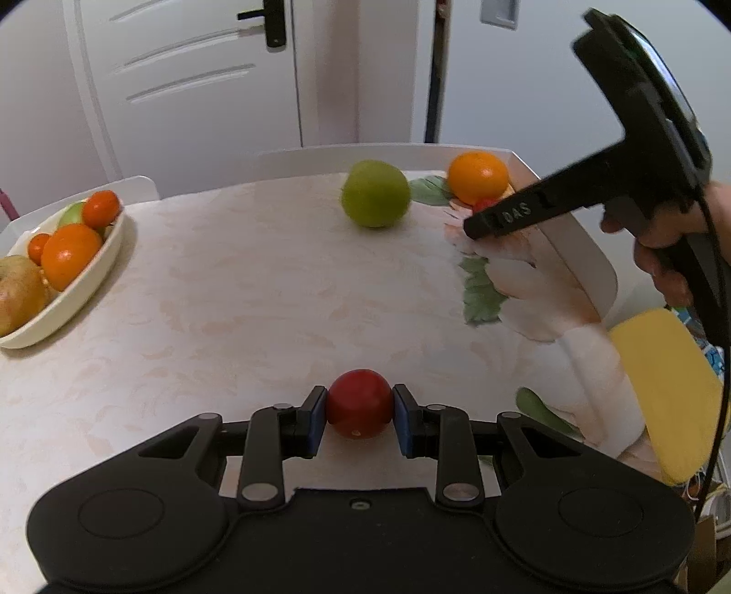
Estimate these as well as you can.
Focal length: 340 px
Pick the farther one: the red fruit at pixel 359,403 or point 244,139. Point 244,139
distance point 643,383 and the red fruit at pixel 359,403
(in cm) 70.3 cm
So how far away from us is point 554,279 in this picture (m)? 0.229 m
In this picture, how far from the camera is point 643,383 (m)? 0.516 m
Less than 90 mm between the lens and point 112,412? No
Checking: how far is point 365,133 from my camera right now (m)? 0.794 m
